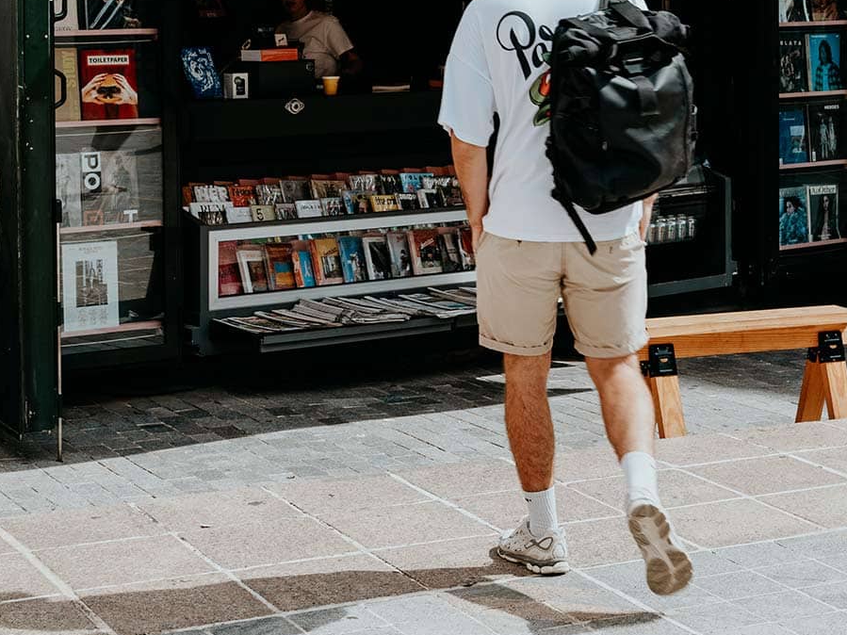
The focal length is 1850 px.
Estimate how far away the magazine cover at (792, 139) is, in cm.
1000.8
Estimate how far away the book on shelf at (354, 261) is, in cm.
881.2
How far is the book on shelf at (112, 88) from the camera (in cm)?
805.5
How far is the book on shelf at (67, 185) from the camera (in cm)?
796.5
